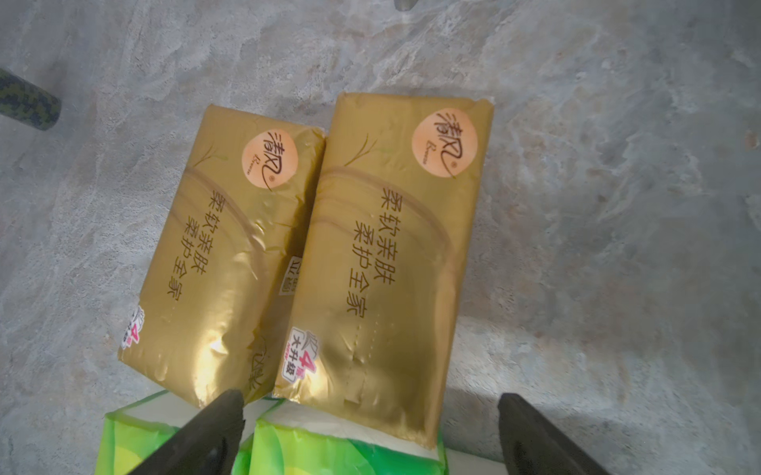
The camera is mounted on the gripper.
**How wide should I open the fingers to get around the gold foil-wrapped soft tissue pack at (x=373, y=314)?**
about 77 mm

